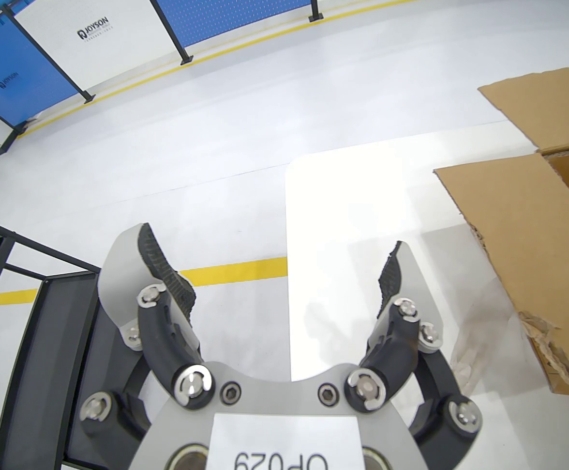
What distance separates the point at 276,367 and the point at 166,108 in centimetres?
220.1

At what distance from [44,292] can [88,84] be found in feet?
9.315

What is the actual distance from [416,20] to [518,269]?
101.46 inches

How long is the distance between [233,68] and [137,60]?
122.9cm

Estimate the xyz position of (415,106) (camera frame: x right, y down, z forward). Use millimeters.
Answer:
(781, -763, 1358)

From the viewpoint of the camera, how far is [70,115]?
2.456 m

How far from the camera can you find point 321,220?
0.422 metres

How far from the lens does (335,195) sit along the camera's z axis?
0.440 meters

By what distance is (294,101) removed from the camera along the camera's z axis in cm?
161.0

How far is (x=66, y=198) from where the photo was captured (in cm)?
171.5

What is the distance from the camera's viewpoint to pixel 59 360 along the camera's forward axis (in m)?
0.731

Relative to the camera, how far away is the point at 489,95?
0.268m

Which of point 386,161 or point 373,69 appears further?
point 373,69

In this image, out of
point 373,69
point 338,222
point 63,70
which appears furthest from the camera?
point 63,70

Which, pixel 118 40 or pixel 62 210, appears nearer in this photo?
pixel 62 210

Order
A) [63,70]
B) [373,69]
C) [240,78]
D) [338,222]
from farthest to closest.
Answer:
[63,70]
[240,78]
[373,69]
[338,222]

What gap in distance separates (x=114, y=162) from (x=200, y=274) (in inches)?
54.46

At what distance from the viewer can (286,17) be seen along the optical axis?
214.6 cm

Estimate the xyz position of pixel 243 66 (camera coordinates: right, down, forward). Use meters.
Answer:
(-0.365, -1.513, 2.003)

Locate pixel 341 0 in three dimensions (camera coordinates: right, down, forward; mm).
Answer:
(548, -2223, 2054)

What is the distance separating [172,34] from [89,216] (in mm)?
1997

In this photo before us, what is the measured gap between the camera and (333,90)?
1.577m

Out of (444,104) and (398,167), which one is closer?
(398,167)
